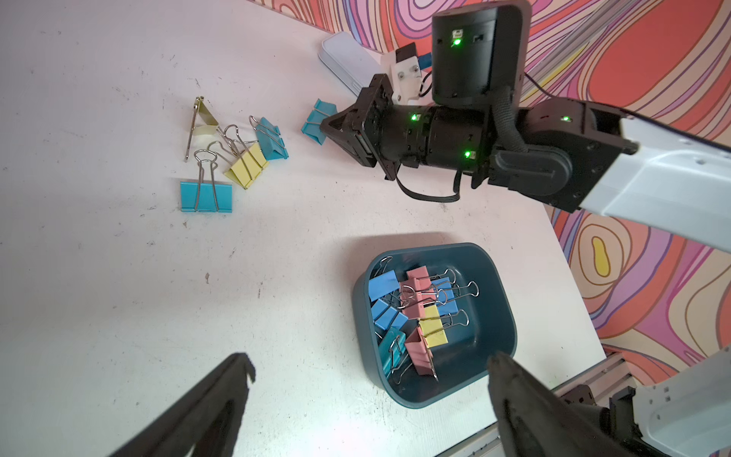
I need to move sideways to line up with the teal binder clip at (323, 107), and the move is 7.3 cm left.
The along-axis distance from the fingertips to the teal binder clip at (323, 107) works out to 41.5 cm.
In gripper coordinates, the vertical delta from the gripper's pointing axis to the teal binder clip at (323, 107) is 5.8 cm up.
